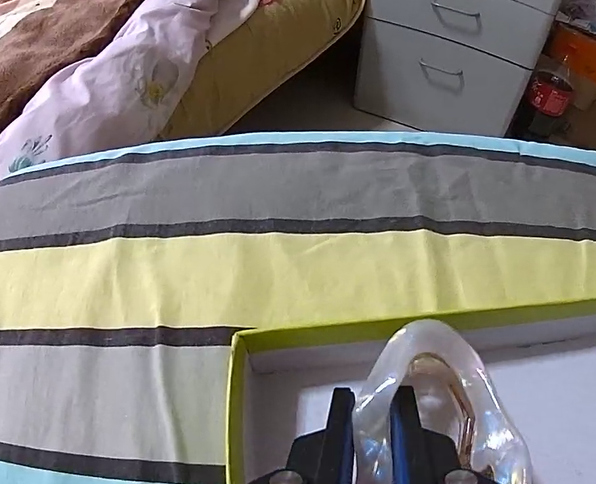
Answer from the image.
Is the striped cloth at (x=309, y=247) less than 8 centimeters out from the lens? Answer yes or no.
no
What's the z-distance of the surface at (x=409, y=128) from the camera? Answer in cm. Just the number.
98.9
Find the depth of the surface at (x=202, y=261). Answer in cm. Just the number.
17.2
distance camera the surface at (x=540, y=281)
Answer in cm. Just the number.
16.4
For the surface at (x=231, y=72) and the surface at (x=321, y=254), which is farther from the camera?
surface at (x=231, y=72)
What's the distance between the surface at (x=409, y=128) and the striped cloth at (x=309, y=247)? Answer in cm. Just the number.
90.3
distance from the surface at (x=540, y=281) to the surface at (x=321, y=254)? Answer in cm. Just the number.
10.0
